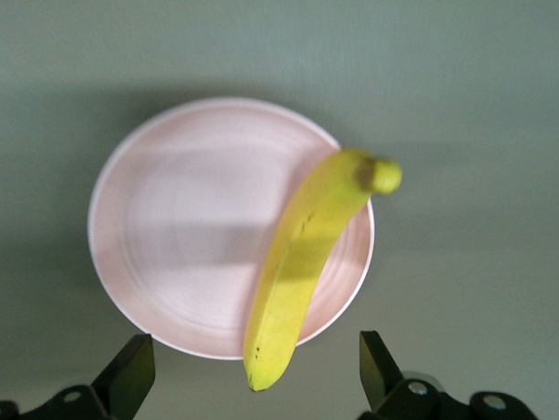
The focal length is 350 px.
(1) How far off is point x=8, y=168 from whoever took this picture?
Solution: I'd estimate 242 millimetres.
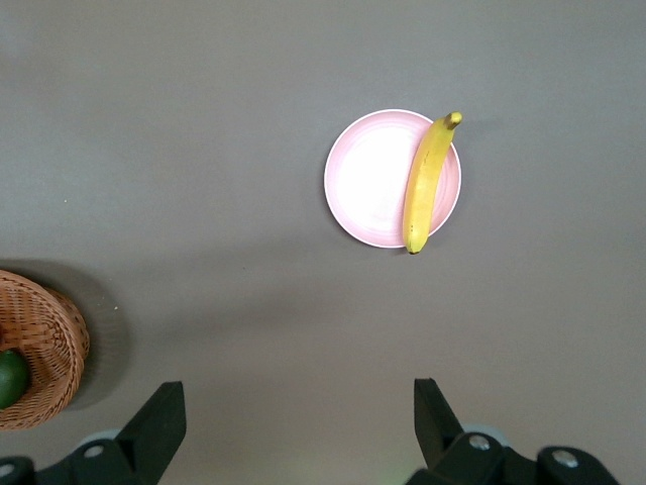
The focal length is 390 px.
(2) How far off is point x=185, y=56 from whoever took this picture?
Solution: I'd estimate 553 millimetres.
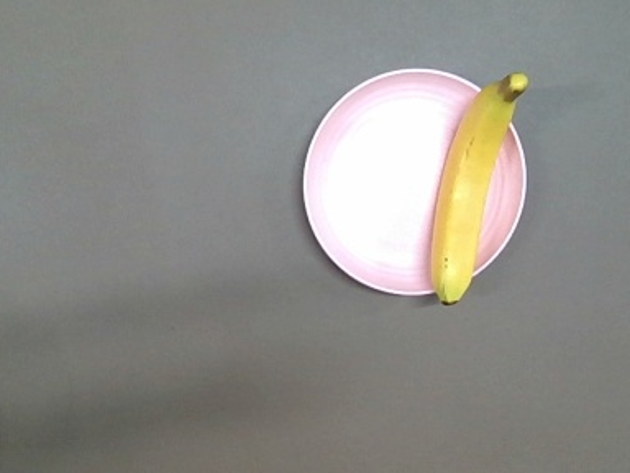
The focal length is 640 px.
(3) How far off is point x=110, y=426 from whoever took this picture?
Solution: I'd estimate 600 millimetres.
